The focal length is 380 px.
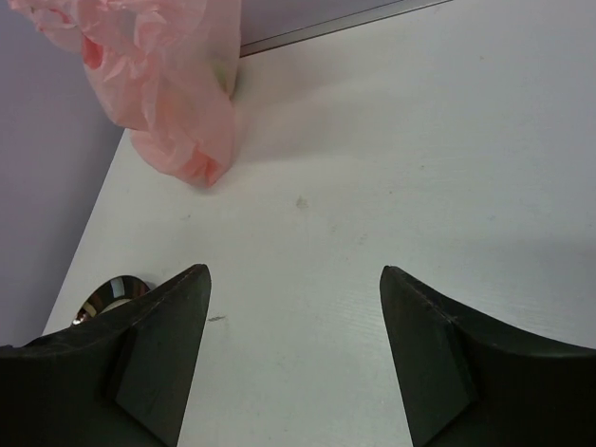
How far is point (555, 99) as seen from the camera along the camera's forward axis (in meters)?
0.321

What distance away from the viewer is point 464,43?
39.1 cm

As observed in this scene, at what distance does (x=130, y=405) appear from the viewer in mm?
79

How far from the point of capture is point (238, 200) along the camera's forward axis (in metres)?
0.491

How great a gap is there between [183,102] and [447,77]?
0.296 meters

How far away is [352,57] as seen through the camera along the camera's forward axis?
474 millimetres

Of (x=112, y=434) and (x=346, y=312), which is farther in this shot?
(x=346, y=312)

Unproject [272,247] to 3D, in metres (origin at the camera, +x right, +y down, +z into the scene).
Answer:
(-0.029, 0.027, 0.433)

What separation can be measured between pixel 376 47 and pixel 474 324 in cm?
44.8

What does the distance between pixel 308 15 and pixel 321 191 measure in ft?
0.969

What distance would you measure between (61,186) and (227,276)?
0.476m

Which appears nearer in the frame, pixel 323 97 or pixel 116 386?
pixel 116 386

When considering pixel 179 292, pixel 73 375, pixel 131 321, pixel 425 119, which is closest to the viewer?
pixel 73 375

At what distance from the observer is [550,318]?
270 mm

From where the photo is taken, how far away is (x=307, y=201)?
1.411 feet

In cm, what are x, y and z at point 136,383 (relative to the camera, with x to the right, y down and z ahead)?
(-3.6, 3.5, 8.1)

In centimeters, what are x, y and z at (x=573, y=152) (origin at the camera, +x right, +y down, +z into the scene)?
(22.2, -5.7, 30.0)

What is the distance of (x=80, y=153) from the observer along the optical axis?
737 millimetres

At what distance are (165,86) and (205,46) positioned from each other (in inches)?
3.90

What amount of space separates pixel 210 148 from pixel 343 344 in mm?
298

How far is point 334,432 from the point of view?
322 mm

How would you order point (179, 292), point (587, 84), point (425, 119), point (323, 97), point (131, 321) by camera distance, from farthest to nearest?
point (323, 97), point (425, 119), point (587, 84), point (179, 292), point (131, 321)

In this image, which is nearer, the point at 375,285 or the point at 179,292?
the point at 179,292
